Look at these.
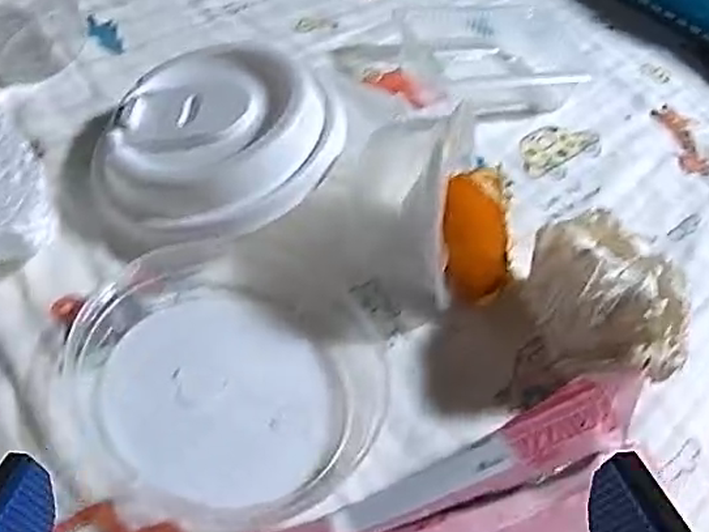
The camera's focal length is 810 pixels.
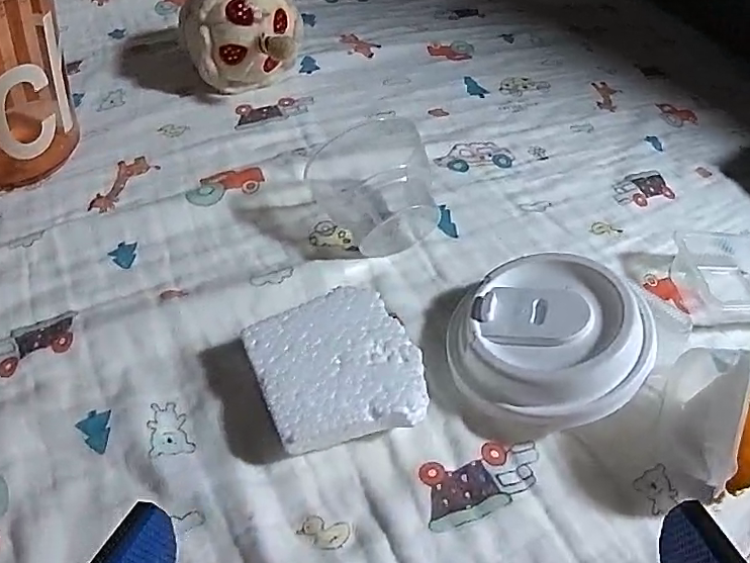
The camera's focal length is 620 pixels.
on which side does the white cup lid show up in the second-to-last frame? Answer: Left
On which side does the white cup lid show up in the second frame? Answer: Right
